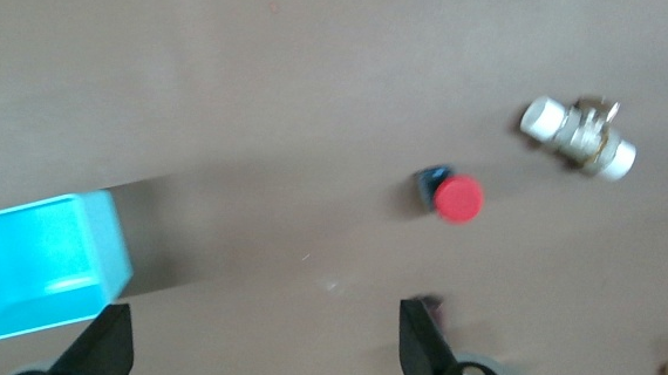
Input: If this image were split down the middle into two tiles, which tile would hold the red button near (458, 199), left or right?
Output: Right.
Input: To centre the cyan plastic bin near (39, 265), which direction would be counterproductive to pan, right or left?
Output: Right.
